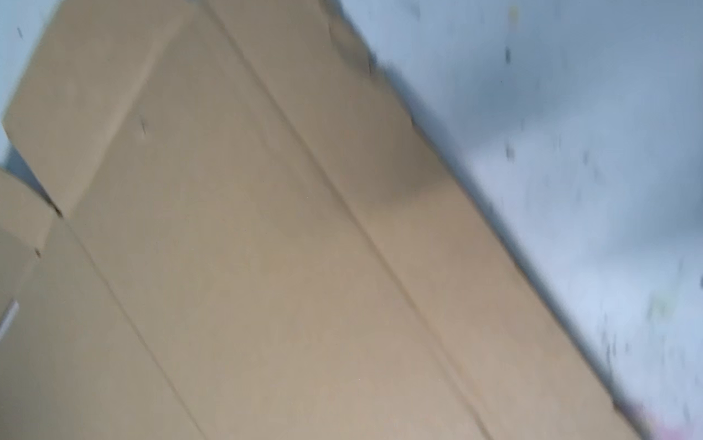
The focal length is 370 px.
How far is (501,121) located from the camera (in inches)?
5.58

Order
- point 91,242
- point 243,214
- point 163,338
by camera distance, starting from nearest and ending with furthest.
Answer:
point 243,214 < point 163,338 < point 91,242

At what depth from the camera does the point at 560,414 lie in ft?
0.446

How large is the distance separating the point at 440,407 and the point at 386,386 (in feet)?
0.092

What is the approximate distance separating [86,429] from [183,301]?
15.8cm

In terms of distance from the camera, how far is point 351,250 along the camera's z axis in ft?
0.591

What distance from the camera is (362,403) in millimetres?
184

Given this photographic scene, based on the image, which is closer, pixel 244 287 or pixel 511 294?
pixel 511 294

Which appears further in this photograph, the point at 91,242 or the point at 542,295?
the point at 91,242

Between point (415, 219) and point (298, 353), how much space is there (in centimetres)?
9.6

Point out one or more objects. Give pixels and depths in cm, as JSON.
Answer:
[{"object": "cardboard", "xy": [253, 292], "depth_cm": 21.3}]

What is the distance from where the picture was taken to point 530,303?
0.140 m

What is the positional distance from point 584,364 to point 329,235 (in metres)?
0.124

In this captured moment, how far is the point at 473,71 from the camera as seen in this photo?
0.146 m

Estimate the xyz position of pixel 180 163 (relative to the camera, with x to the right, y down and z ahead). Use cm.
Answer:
(-9.0, -2.7, 23.0)

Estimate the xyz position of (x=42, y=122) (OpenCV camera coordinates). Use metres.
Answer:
(-0.190, -0.054, 0.286)

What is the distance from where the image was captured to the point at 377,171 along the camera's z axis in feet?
0.558

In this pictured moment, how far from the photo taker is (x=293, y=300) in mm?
200
